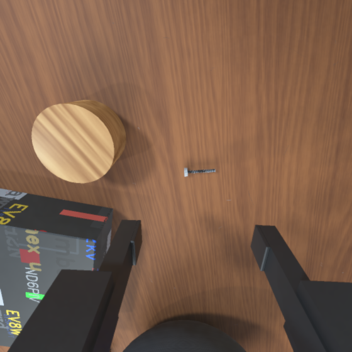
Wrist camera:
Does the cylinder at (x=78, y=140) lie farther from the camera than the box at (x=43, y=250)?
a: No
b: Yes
a
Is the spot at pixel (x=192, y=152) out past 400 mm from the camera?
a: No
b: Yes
a
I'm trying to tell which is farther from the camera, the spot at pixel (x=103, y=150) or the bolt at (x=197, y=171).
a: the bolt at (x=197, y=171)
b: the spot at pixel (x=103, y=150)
a
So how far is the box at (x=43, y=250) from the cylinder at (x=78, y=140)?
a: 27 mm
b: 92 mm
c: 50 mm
b
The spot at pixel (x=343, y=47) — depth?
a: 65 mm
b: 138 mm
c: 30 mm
b
